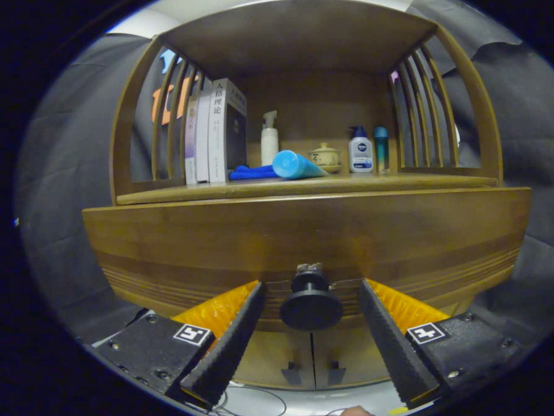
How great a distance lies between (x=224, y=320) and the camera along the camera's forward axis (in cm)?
9.1

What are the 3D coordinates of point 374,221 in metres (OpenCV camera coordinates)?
(0.064, 0.010, 0.122)

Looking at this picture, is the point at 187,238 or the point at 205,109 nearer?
the point at 187,238

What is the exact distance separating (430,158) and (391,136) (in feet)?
0.718

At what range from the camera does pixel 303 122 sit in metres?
0.534

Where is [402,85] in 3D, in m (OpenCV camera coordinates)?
(0.308, -0.373, 0.345)

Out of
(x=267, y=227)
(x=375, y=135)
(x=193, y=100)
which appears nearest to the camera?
(x=267, y=227)

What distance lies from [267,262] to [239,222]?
0.038m

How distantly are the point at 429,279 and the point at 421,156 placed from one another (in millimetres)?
371

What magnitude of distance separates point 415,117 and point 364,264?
1.452 feet

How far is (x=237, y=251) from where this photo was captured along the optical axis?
0.140 metres

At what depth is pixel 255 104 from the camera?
53.9 centimetres

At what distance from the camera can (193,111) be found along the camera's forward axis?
0.382 metres

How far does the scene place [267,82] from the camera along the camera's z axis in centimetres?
51.3

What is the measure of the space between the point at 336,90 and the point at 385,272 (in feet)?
1.970

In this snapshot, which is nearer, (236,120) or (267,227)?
(267,227)

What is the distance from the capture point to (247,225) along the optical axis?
13.4 centimetres

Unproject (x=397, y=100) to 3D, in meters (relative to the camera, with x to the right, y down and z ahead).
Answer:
(0.324, -0.358, 0.410)

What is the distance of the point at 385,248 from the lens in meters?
0.125

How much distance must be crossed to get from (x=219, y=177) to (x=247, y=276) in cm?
30.4

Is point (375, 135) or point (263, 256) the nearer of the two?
point (263, 256)

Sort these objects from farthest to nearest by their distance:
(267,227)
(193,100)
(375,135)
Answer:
1. (375,135)
2. (193,100)
3. (267,227)

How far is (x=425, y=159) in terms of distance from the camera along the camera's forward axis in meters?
0.330
